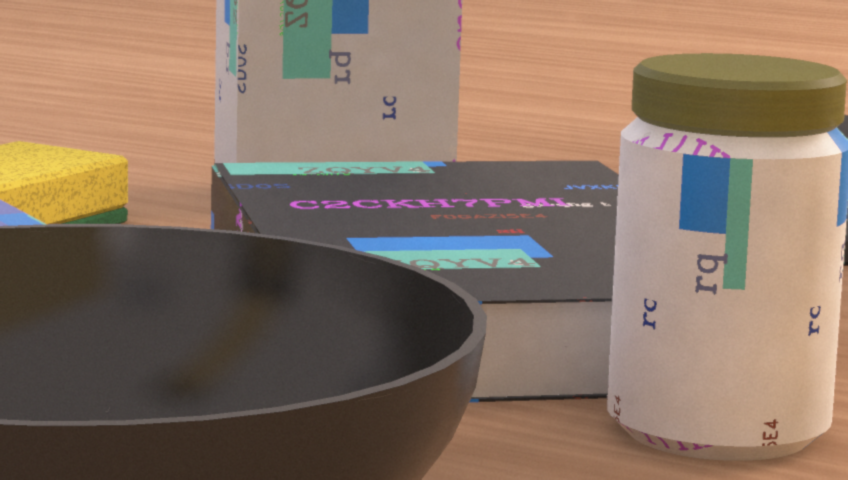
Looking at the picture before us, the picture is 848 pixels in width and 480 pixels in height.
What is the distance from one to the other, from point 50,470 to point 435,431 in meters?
0.091

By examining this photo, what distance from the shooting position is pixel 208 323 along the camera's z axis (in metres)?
0.616

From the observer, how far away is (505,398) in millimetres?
689

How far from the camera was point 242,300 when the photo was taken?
0.615 metres

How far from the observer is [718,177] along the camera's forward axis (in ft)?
2.027

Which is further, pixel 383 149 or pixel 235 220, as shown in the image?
pixel 383 149

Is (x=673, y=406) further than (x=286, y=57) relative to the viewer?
No

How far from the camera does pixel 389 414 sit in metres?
0.478

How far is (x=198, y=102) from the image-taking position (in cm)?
121.6

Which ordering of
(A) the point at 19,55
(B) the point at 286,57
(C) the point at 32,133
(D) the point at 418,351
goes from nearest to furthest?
(D) the point at 418,351 → (B) the point at 286,57 → (C) the point at 32,133 → (A) the point at 19,55

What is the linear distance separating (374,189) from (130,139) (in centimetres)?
28.9

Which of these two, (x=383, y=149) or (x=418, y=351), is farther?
(x=383, y=149)

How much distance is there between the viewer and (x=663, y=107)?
62.6 centimetres

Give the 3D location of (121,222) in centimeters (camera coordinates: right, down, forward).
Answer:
(-11.9, -0.7, 91.6)

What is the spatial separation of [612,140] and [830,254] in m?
0.511

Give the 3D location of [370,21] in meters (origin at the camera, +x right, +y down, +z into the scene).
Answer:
(-0.021, -0.087, 0.930)

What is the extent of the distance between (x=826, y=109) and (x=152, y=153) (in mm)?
501

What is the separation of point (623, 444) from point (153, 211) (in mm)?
341

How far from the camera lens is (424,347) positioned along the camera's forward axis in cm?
57.1

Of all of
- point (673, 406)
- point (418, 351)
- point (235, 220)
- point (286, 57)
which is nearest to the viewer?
point (418, 351)

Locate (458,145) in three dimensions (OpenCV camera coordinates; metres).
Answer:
(0.016, -0.045, 1.114)

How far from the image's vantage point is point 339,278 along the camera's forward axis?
23.66 inches

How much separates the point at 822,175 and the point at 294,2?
1.133ft
